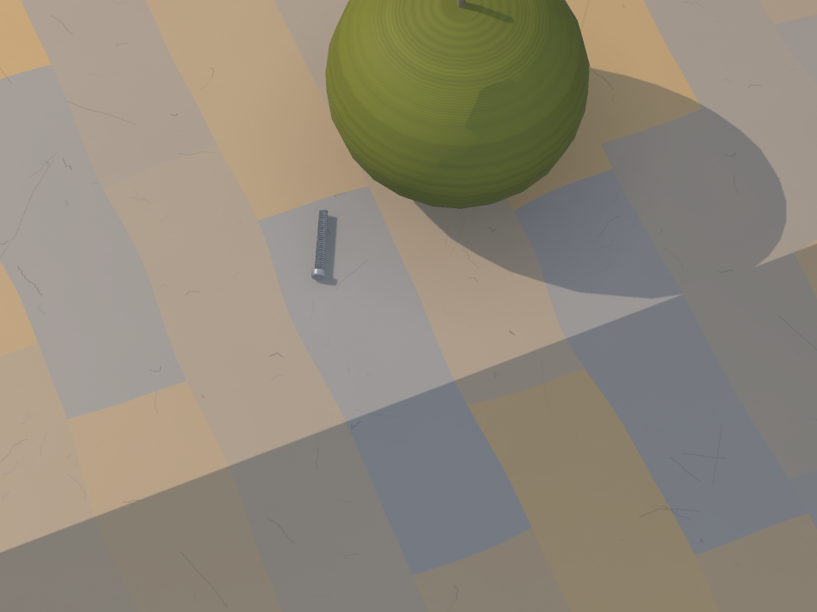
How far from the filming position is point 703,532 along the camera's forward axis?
1.996ft

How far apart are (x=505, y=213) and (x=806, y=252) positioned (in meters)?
0.098

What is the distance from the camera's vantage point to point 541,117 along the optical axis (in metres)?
0.611

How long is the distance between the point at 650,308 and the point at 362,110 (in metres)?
0.113

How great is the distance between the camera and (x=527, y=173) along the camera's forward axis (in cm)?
62.3

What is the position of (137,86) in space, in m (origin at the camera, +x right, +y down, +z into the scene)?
(-0.091, -0.074, 0.683)

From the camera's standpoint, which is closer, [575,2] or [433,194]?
[433,194]

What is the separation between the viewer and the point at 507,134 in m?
0.607

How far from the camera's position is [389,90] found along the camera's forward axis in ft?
1.986

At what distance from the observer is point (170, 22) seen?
696mm

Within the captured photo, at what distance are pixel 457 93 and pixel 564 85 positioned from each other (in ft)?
0.118

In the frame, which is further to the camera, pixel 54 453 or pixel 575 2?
pixel 575 2

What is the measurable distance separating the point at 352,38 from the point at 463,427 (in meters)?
0.123

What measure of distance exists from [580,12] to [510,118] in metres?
0.109

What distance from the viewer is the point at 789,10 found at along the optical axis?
0.700 m

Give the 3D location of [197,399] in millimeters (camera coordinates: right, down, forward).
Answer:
(-65, 29, 628)

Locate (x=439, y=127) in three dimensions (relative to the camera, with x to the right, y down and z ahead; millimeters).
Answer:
(9, -53, 603)

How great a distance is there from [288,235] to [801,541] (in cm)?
18.8

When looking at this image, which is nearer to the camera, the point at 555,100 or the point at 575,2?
the point at 555,100

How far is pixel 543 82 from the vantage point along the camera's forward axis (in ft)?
1.994

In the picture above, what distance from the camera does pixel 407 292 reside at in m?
0.646
